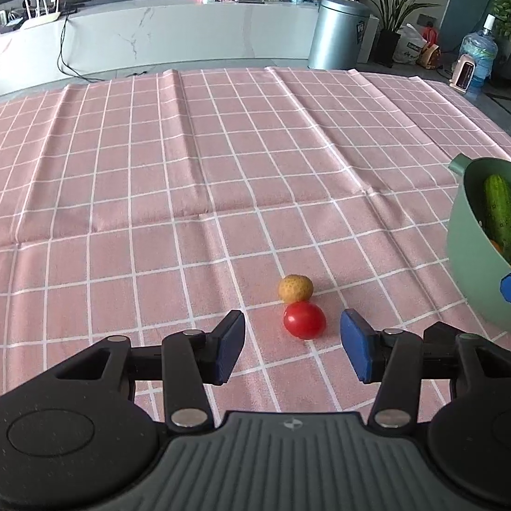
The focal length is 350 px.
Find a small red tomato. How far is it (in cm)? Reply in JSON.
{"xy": [304, 320], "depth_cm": 22.9}
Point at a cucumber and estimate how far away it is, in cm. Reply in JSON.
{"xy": [500, 218], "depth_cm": 28.8}
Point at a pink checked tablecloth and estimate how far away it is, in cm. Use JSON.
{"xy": [198, 185], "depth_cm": 32.2}
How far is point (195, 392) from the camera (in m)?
0.068
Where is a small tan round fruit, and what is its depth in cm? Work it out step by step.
Pixel: (295, 287)
Edges: (278, 289), (313, 289)
Span in pixels = 313 - 278 = 35 px
Physical span: about 2.5 cm
Depth = focal length * physical span / span in pixels = 350 * 2.5 / 35 = 25.0 cm
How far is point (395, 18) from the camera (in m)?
1.747
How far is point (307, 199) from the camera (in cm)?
33.9
